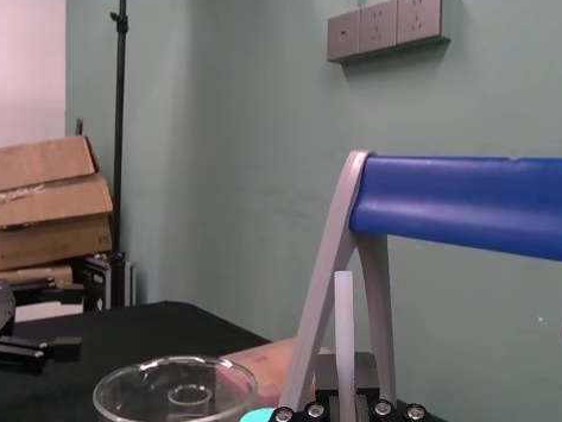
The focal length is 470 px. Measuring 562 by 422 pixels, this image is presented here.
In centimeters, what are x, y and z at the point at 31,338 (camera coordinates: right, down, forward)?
(-35.5, 18.2, 69.6)

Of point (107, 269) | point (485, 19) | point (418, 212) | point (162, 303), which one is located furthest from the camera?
point (107, 269)

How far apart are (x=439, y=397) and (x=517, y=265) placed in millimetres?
280

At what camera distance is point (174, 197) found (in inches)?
62.97

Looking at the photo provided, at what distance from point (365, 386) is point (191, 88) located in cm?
143.6

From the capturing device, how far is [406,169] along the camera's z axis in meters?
0.376

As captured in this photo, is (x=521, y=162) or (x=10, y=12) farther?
(x=10, y=12)

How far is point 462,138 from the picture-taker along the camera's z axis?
2.482ft

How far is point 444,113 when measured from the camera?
782 millimetres

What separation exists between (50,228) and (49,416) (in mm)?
1449

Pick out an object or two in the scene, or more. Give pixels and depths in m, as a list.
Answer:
- stirring rod (343,351): 0.161 m

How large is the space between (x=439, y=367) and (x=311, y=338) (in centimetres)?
50.1

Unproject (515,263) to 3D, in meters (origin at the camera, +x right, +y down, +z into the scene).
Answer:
(0.354, 0.079, 0.682)

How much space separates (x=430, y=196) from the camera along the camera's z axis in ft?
1.156

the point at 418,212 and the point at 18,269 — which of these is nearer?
the point at 418,212

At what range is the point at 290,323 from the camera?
112.8cm

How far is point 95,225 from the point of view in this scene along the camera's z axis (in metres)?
1.847

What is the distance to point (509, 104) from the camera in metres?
0.694
